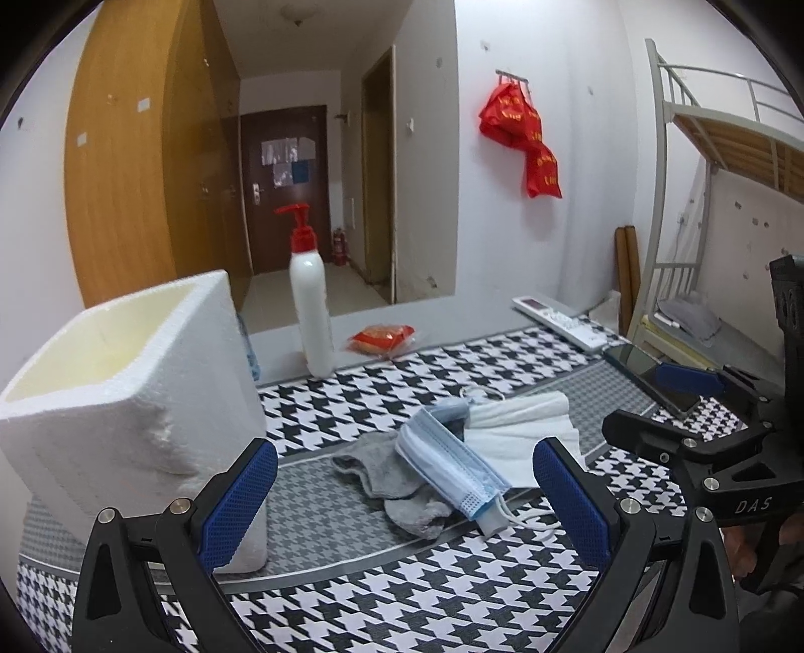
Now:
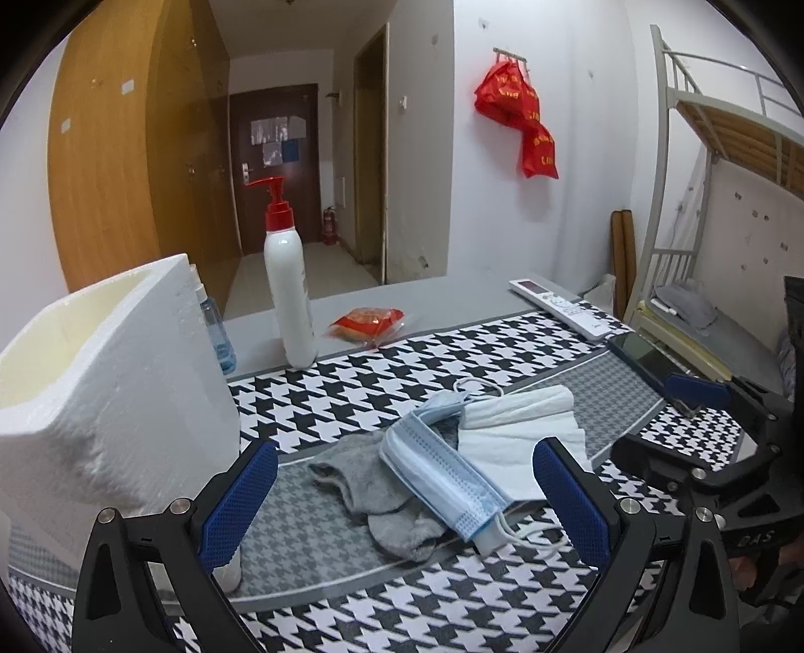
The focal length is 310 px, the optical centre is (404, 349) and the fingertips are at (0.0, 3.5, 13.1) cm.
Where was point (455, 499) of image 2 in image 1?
[462, 482]
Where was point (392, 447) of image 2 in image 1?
[407, 439]
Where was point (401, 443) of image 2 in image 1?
[415, 436]
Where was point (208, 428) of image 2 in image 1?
[244, 424]
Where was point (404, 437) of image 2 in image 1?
[417, 431]
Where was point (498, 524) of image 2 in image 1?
[499, 507]
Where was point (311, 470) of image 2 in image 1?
[334, 463]
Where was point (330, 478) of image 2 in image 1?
[351, 469]
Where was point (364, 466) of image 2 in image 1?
[381, 458]
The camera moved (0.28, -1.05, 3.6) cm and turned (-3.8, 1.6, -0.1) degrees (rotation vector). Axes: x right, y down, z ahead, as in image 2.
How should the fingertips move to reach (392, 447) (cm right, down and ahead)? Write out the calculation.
In image 1: (407, 439)
Lens distortion: small
With the camera's turn undone = (407, 439) rotated by (3.8, -1.6, 0.1) degrees = (398, 417)
Parallax in y = 417 − 447 = -30 px
Pixels from centre = 417 − 349 = 68 px
Depth = (focal length × move down − pixels from centre × move ahead) ÷ parallax = (310 × (-1.05) − 68 × 3.6) ÷ (-30) = (-325.5 − 244.8) ÷ (-30) = -570.3 ÷ (-30) = 19.0 cm
Right of the camera ≈ -0.7 cm
Down from the camera ≈ 6.2 cm
From the fingertips = (right, down, depth) − fingertips = (-0.7, 6.2, 19.0) − (0.0, 3.5, 13.1) = (-0.7, 2.7, 5.9) cm
Would closing now pinch that exact spot? no
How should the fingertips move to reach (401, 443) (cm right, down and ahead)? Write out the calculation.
In image 1: (415, 436)
Lens distortion: small
With the camera's turn undone = (415, 436) rotated by (3.8, -1.6, 0.1) degrees = (406, 414)
Parallax in y = 414 − 443 = -29 px
Pixels from centre = 414 − 349 = 65 px
Depth = (focal length × move down − pixels from centre × move ahead) ÷ parallax = (310 × (-1.05) − 65 × 3.6) ÷ (-29) = (-325.5 − 234) ÷ (-29) = -559.5 ÷ (-29) = 19.3 cm
Right of the camera ≈ -0.2 cm
Down from the camera ≈ 6.1 cm
From the fingertips = (right, down, depth) − fingertips = (-0.2, 6.1, 19.3) − (0.0, 3.5, 13.1) = (-0.2, 2.6, 6.2) cm
Would closing now pinch that exact spot? no
